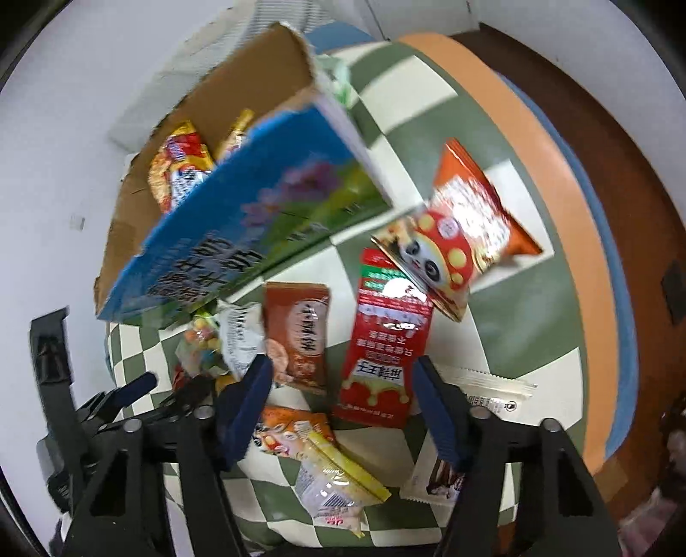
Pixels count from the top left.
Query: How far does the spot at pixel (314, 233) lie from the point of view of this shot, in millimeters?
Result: 196mm
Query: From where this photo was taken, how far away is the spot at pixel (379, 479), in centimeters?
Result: 18.9cm
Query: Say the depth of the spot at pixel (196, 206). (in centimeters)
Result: 12.7cm
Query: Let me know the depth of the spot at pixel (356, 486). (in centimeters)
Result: 16.7cm
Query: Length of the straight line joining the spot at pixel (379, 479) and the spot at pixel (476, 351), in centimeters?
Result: 14.1cm
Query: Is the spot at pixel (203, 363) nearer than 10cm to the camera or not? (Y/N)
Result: N
